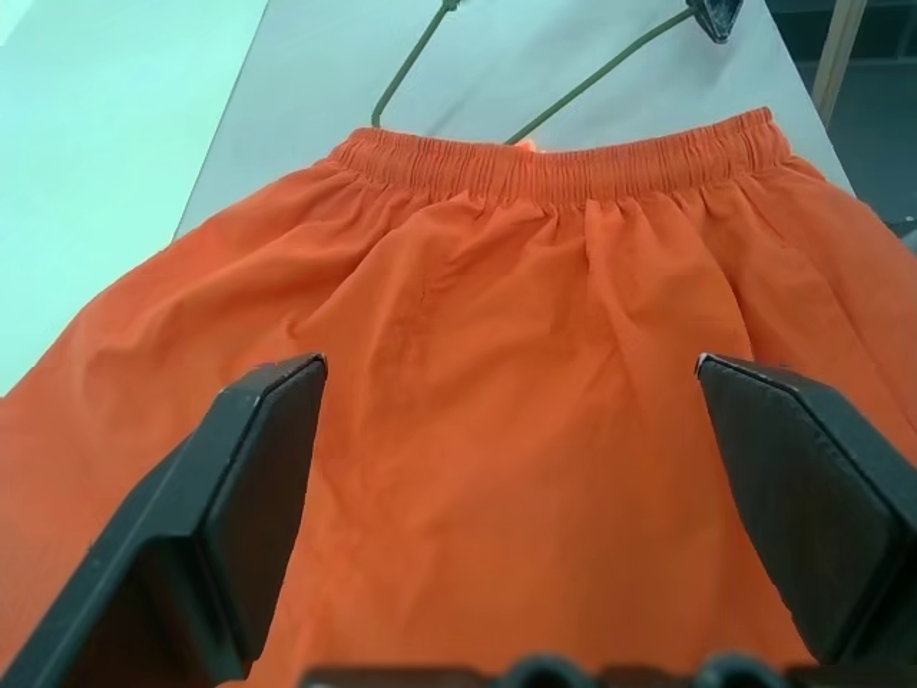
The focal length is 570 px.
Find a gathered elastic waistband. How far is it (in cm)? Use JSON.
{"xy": [747, 142], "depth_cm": 25.0}
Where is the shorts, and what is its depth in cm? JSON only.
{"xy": [510, 307], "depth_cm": 23.6}
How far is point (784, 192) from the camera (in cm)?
23.5
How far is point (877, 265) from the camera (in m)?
0.205
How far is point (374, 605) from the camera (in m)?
0.193
